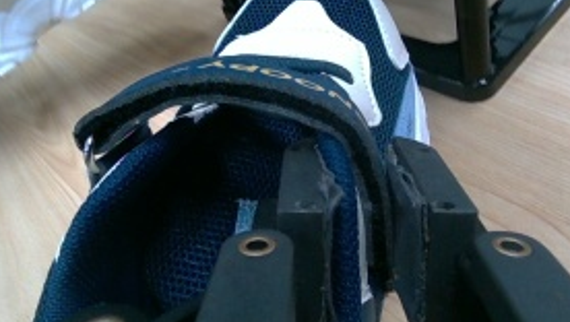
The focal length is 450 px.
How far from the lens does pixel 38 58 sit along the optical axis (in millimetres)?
511

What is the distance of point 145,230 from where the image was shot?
115 millimetres

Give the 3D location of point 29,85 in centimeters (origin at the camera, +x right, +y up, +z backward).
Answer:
(-25.8, 7.7, -47.3)

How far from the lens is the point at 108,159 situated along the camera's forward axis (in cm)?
11.8

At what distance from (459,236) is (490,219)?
0.146 m

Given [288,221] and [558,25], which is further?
[558,25]

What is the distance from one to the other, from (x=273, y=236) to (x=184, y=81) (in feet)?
0.135

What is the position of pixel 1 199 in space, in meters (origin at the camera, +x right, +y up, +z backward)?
(-0.212, -0.028, -0.353)

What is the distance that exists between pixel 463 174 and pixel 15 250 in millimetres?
284

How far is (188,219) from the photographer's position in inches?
4.88

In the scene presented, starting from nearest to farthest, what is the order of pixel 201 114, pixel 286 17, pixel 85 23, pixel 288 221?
pixel 288 221 < pixel 201 114 < pixel 286 17 < pixel 85 23

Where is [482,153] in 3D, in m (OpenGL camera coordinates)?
(0.104, 0.004, -0.228)

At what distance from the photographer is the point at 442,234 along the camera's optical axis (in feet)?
0.240

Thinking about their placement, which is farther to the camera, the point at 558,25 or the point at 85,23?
the point at 85,23

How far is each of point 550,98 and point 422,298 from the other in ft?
0.684

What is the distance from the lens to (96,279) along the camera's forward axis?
10.0 cm

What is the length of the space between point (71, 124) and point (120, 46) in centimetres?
11.2

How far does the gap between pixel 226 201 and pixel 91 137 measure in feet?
0.126

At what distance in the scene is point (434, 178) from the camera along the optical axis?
0.276 ft

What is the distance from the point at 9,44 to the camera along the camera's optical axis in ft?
1.111

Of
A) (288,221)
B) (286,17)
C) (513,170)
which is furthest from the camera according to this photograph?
(513,170)

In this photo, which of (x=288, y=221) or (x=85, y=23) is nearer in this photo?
(x=288, y=221)

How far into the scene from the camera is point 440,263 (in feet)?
0.243
